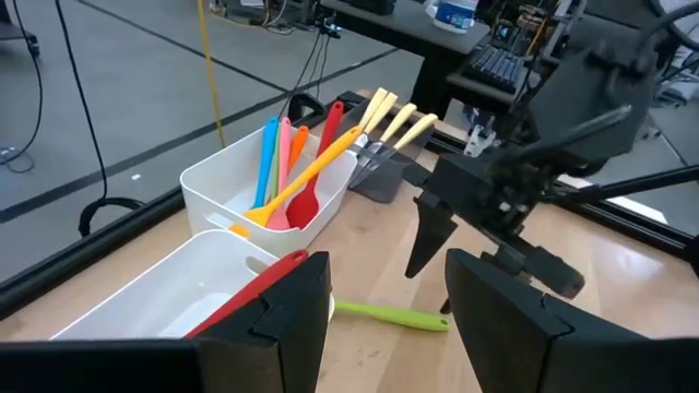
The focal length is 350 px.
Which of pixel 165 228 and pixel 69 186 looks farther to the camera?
pixel 69 186

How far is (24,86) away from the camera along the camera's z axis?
2113mm

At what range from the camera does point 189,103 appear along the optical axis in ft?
7.903

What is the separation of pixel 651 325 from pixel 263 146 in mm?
576

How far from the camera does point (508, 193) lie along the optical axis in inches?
11.12

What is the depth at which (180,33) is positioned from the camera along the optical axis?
11.219 feet

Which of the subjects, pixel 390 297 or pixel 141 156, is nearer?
pixel 390 297

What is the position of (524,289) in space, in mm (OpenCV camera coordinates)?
(37, 19, 76)

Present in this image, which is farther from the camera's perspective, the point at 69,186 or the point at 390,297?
the point at 69,186

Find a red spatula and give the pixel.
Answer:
(251, 295)

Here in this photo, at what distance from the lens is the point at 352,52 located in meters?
4.032

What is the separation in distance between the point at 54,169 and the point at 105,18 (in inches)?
96.36

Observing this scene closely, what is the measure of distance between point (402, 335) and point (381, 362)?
4.1 centimetres

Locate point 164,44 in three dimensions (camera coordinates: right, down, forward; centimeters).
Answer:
(-166.8, -138.4, 311.0)

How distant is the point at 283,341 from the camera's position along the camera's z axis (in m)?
0.061

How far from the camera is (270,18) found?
4249mm

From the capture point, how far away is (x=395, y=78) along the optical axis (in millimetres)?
3543

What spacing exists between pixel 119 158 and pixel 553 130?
205.5 cm
